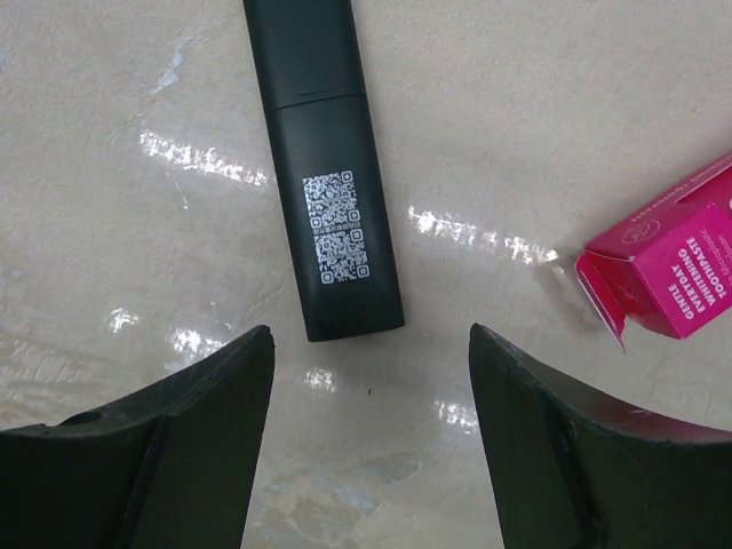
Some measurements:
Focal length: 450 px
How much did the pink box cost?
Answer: Can't tell from the photo.
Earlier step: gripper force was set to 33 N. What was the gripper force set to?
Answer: The gripper force was set to 33 N.
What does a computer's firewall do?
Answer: It filters network traffic to block unwanted connections.
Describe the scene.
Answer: A long black object with a printed code near one end lies on a shiny, light-coloured surface. A bright pink toothpaste box with an open flap is on the right. Two dark gripper fingers reach in from the bottom, with nothing between their tips.
Moving forward 30 millimetres along where it's aimed, does the hand stay short of the black remote at (326,172)? True or false?
Answer: True.
How far apart sideways are the gripper tips and the black remote at (326,172), and in what direction? Roughly is fine. Reply in plain English.
Answer: The left/right displacement of the black remote at (326,172) relative to the tool tip is 17 millimetres to the left.
